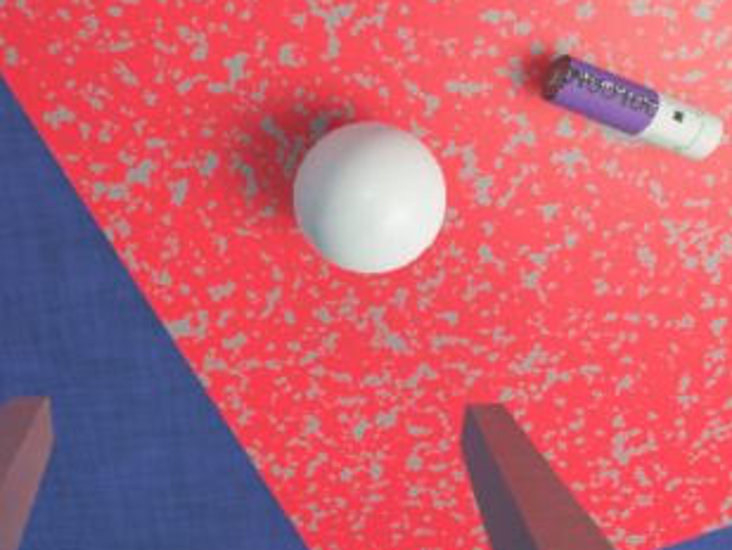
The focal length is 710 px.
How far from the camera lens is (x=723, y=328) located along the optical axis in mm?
266

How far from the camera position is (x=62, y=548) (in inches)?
11.32

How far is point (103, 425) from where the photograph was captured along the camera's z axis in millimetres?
261

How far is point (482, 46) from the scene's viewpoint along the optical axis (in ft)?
0.678

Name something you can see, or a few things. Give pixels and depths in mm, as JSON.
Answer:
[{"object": "battery", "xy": [631, 107], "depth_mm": 207}, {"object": "ball", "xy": [368, 197], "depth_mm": 181}]

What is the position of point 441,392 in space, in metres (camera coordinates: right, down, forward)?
(0.026, 0.040, 0.266)

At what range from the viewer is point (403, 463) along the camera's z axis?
280mm

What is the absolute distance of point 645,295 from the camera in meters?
0.256

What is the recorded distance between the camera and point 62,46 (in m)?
0.190

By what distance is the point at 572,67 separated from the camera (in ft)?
0.658
